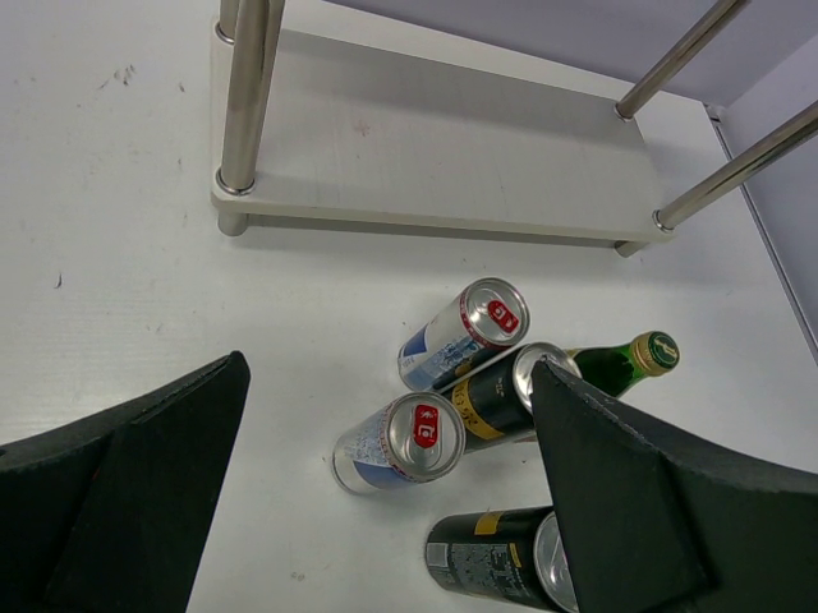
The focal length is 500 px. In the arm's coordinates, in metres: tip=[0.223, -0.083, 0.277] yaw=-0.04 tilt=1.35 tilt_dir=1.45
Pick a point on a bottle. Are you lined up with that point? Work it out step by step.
Bottle: pixel (611, 369)
Going straight down, the gripper lands at: (266, 476)
Offset right in the picture ≈ 0.204 m
Offset up in the picture ≈ 0.066 m
Picture right, in the arm's axes = (cos(yaw), sin(yaw)) = (cos(-0.04), sin(-0.04)) = (0.999, -0.040)
Picture up, in the arm's axes = (-sin(yaw), cos(yaw)) = (0.040, 0.999)
Move = offset right * picture right + offset up * picture up = 0.204 * (0.999, -0.040) + 0.066 * (0.040, 0.999) = (0.206, 0.058) m
Target = tip + move = (0.223, -0.083) + (0.206, 0.058) = (0.429, -0.025) m
Length of the move = sqrt(0.206^2 + 0.058^2) = 0.214 m
Lined up (within 0.02 m)? 0.214 >= 0.02, so no
